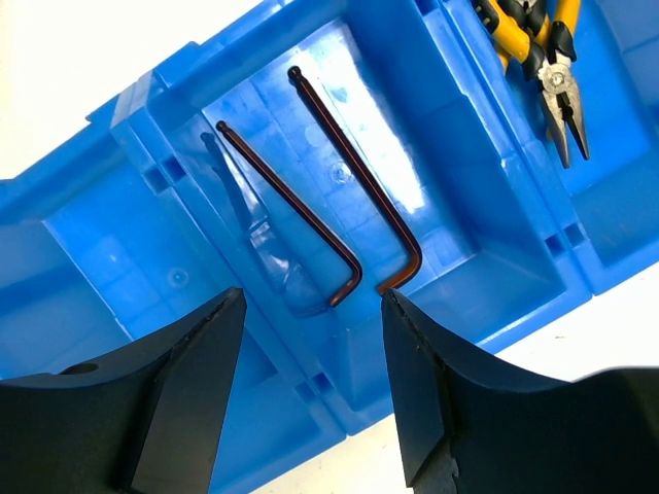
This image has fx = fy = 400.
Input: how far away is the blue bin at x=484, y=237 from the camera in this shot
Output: 29.2 centimeters
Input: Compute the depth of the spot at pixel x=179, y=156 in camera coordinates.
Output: 19.7 centimeters
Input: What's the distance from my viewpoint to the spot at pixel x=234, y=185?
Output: 29.7 centimeters
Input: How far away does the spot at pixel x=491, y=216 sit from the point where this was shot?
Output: 25.3 centimeters
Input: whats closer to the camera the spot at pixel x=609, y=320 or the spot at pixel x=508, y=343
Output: the spot at pixel x=508, y=343
